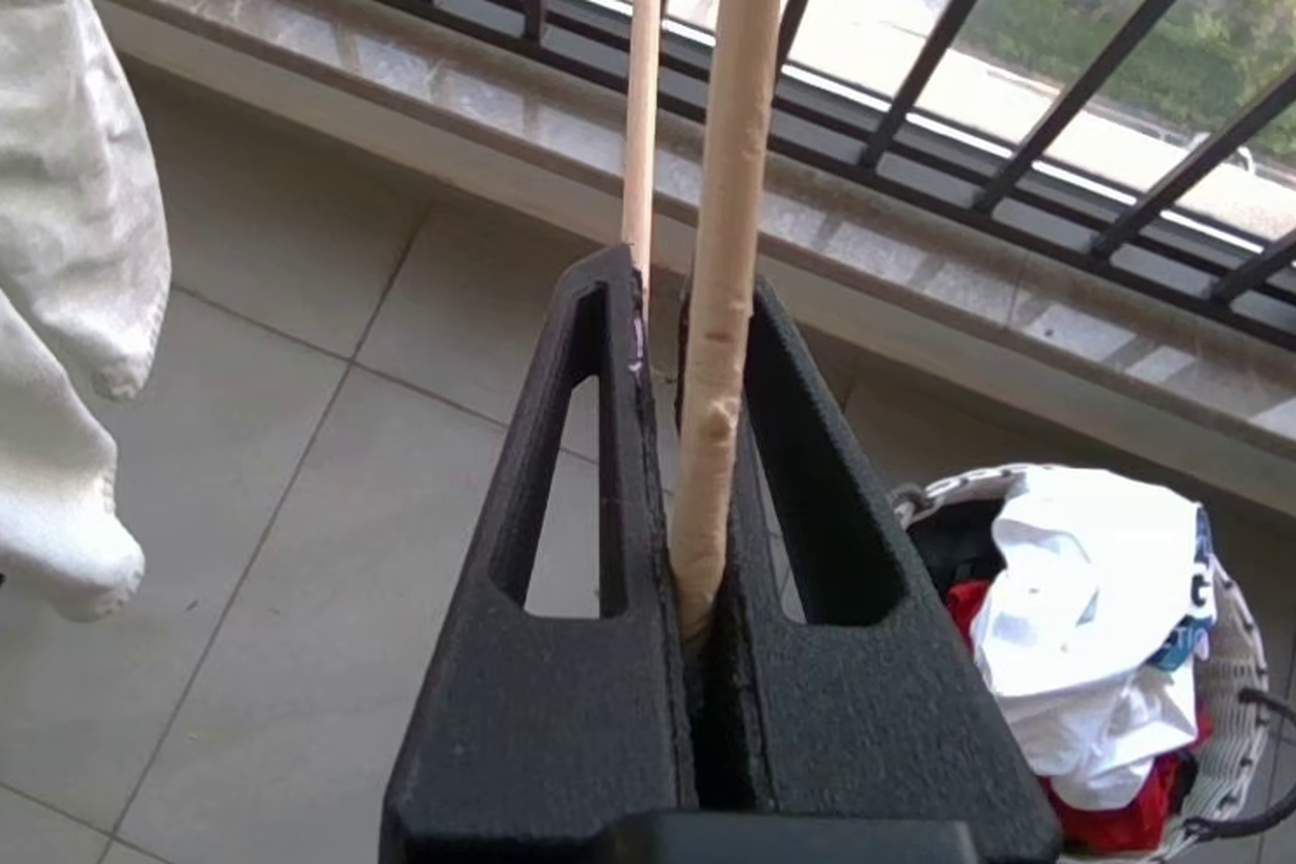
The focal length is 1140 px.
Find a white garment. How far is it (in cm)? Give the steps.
Location: (1087, 600)
Edges: (1084, 471), (1084, 807)
Apparent size = 807 − 471 = 336 px
Actual size ≈ 29.5 cm
Distance = focal length × actual size ÷ apparent size = 1140 × 29.5 ÷ 336 = 100.1 cm
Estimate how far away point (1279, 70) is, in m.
0.948
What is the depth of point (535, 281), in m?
1.452
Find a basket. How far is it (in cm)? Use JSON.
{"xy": [1242, 704], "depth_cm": 104.1}
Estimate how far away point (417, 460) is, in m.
1.391
